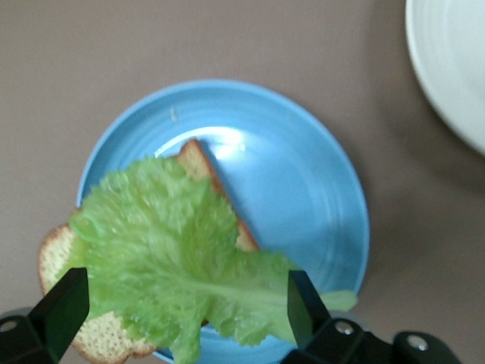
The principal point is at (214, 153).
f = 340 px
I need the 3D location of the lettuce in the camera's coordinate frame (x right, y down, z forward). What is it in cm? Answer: (-3.5, 5.3, 19.8)
